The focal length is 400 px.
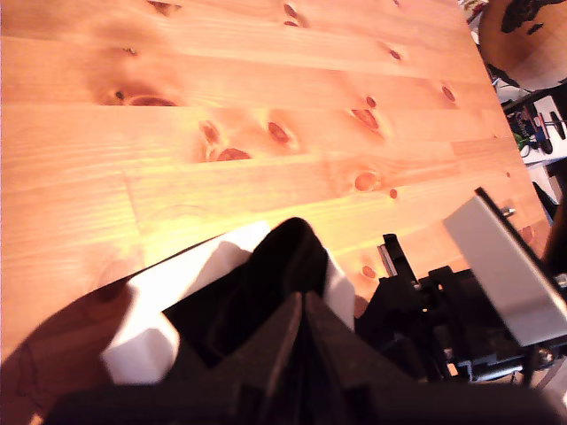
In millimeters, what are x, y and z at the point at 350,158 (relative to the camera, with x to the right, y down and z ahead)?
(60, -66, 419)

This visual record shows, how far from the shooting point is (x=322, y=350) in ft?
0.305

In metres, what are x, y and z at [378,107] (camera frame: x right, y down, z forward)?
(0.101, -0.134, 0.474)

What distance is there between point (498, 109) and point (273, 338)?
700 mm

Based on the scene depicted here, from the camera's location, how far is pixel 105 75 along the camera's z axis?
290 mm

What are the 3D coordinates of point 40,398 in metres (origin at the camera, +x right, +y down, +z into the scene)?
(-0.135, 0.095, 0.214)

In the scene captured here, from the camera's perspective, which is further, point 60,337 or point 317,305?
point 60,337

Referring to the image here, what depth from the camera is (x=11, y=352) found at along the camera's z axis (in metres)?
0.213

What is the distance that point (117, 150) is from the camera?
10.97 inches

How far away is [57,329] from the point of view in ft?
0.748

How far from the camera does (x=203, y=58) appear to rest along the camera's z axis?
0.344 metres

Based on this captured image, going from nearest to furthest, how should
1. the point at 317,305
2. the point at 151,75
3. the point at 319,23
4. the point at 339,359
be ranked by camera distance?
the point at 339,359, the point at 317,305, the point at 151,75, the point at 319,23

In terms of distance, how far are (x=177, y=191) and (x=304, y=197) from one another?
118mm

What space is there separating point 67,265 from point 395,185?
332mm

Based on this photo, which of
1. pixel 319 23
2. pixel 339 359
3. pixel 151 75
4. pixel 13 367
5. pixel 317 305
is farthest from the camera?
pixel 319 23

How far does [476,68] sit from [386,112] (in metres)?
0.290

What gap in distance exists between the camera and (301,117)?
39.4cm

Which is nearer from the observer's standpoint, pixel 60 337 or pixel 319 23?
pixel 60 337

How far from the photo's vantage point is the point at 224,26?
0.370 metres

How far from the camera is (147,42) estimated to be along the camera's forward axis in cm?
31.7

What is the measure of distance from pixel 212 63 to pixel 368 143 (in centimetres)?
18.8

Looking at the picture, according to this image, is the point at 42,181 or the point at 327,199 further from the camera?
the point at 327,199

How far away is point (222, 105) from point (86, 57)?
0.105m
